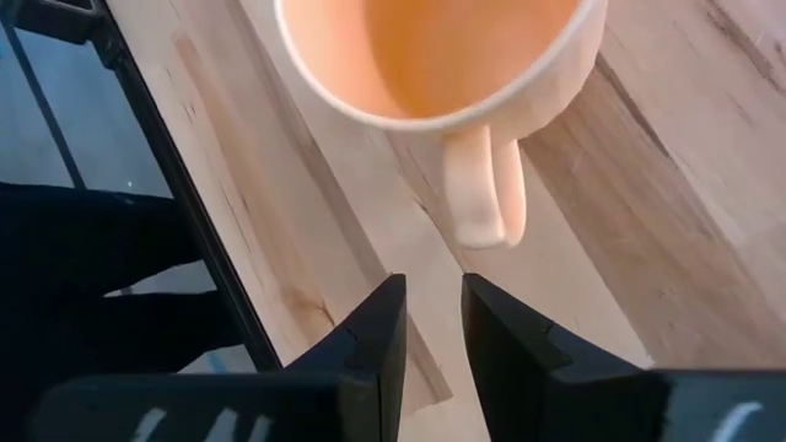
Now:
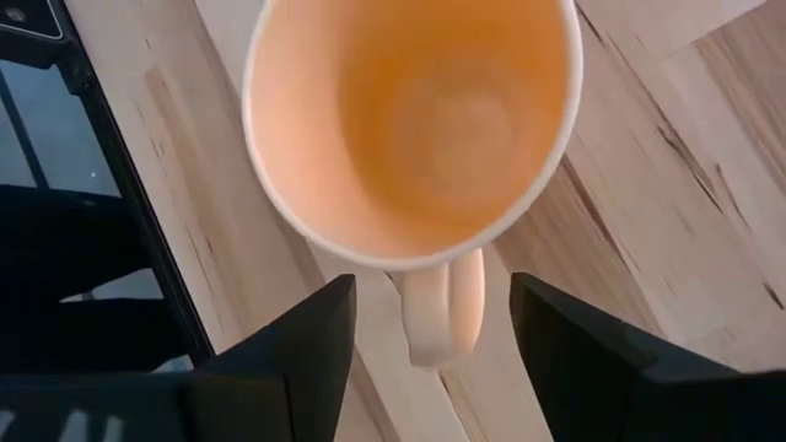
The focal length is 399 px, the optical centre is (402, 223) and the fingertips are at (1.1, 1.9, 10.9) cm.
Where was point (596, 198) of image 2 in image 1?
[642, 105]
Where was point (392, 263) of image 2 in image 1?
[428, 121]
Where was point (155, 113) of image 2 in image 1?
[184, 75]
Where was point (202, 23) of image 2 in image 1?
out of view
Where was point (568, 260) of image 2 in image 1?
[613, 172]
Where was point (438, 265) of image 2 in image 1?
[478, 120]
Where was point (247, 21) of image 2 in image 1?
out of view
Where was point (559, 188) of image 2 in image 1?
[600, 96]
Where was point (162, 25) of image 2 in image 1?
out of view
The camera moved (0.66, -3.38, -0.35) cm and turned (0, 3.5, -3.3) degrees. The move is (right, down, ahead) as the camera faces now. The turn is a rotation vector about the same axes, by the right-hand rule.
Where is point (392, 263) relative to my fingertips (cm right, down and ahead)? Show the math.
Match in image 1: (428, 121)
Lens distortion: small
Without the rotation = (428, 121) rotated by (0, -3.5, 3.3) degrees = (409, 122)
Shift in y = 122 - 263 = -141 px
Pixels from centre = 122 - 223 = -101 px
Depth = (focal length * move down - pixels from centre * move ahead) / shift = (399 * (-3.38) - (-101) * (-0.35)) / (-141) = (-1348.62 - 35.35) / (-141) = -1383.97 / (-141) = 9.8 cm
Right of the camera = (x - centre x) * depth / focal length = (392 - 402) * 9.8 / 399 = -0.2 cm
Down from the camera = (y - centre y) * depth / focal length = (263 - 223) * 9.8 / 399 = 1.0 cm
Offset = (right, down, depth) - fingertips = (-0.2, 1.0, 9.8) - (1.1, 1.9, 10.9) = (-1.3, -0.9, -1.1) cm
Between the fingers? maybe
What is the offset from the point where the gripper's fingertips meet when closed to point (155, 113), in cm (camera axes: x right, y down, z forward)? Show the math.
Match in image 1: (184, 75)
Lens distortion: small
Without the rotation = (184, 75) rotated by (0, -3.5, 3.3) degrees = (161, 56)
Shift in y = 56 - 113 = -57 px
Pixels from centre = 56 - 223 = -167 px
Depth = (focal length * move down - pixels from centre * move ahead) / shift = (399 * (-3.38) - (-167) * (-0.35)) / (-57) = (-1348.62 - 58.45) / (-57) = -1407.07 / (-57) = 24.7 cm
Right of the camera ≈ -15.5 cm
Down from the camera ≈ -6.9 cm
Offset = (right, down, depth) - fingertips = (-15.5, -6.9, 24.7) - (1.1, 1.9, 10.9) = (-16.6, -8.8, 13.8) cm
Between the fingers? no
